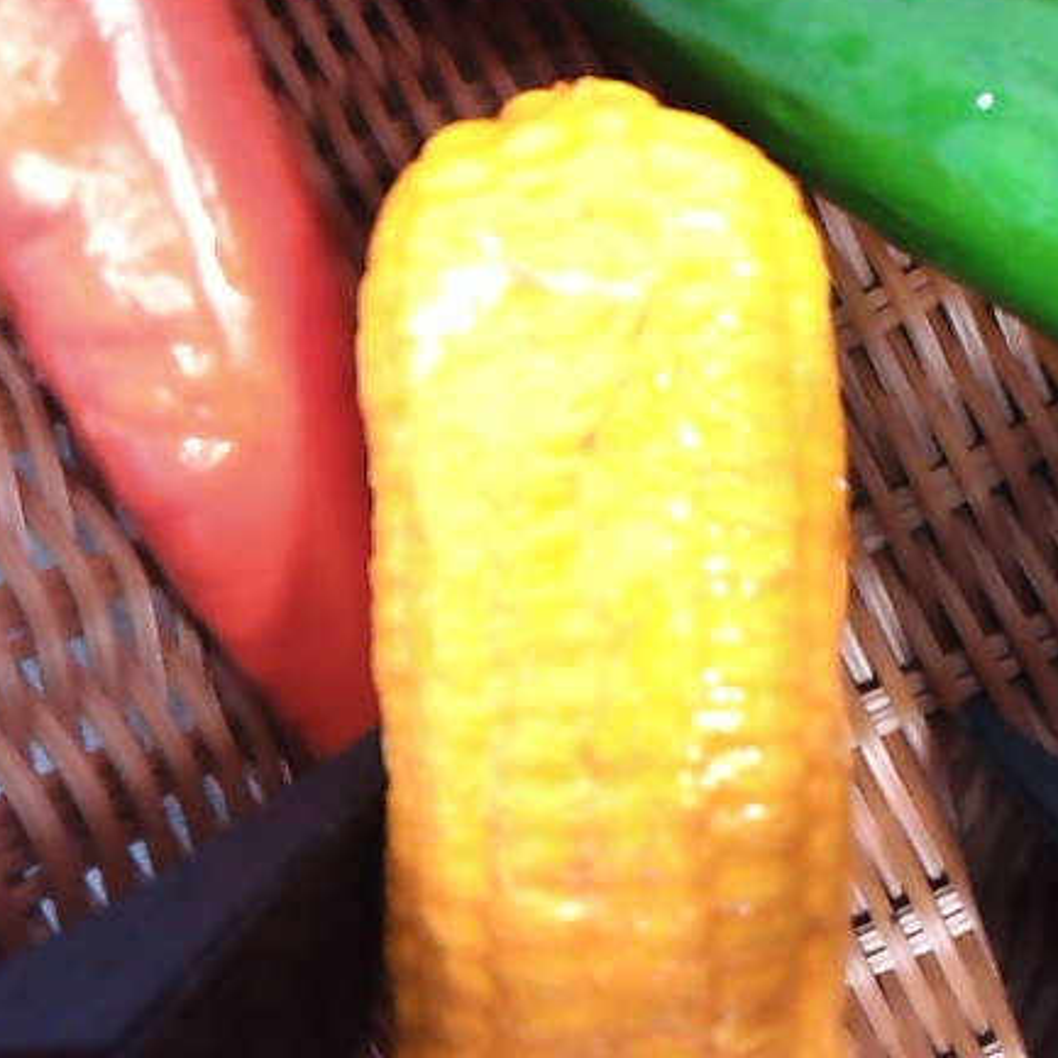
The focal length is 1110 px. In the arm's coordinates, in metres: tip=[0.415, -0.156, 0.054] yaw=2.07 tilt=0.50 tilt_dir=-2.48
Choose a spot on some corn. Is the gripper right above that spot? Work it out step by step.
Corn: at (609, 594)
Going straight down, the gripper lands at: (699, 739)
Offset right in the image ≈ -0.004 m
Offset up in the image ≈ 0.015 m
Image right, in the arm's axes = (cos(yaw), sin(yaw)) = (cos(2.07), sin(2.07)) = (-0.479, 0.878)
Image up, in the arm's axes = (-sin(yaw), cos(yaw)) = (-0.878, -0.479)
Move = offset right × image right + offset up × image up = -0.004 × (-0.479, 0.878) + 0.015 × (-0.878, -0.479) = (-0.011, -0.011) m
Goal = tip + move = (0.415, -0.156) + (-0.011, -0.011) = (0.404, -0.167) m
Distance to move = √((-0.011)² + (-0.011)²) = 0.016 m
Lined up (within 0.02 m)? 0.016 < 0.02, so yes
